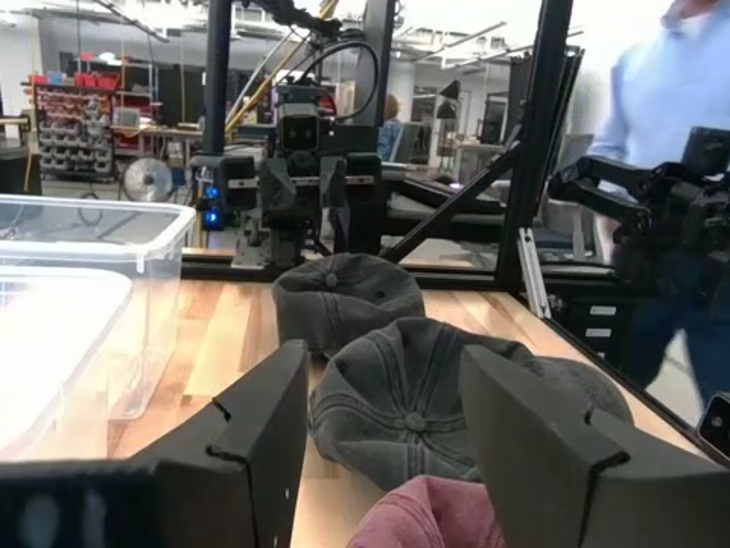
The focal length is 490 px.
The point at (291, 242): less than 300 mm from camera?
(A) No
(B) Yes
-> (A)
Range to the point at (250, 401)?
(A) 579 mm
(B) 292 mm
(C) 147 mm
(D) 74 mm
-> (D)
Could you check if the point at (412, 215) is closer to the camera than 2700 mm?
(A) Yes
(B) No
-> (A)
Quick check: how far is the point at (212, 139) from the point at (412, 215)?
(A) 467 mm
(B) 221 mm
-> (A)
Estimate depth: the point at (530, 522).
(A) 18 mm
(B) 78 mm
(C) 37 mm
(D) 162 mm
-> (B)
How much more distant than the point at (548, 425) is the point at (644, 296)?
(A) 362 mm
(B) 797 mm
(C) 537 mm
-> (B)
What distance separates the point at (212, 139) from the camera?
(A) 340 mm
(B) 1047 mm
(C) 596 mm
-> (B)
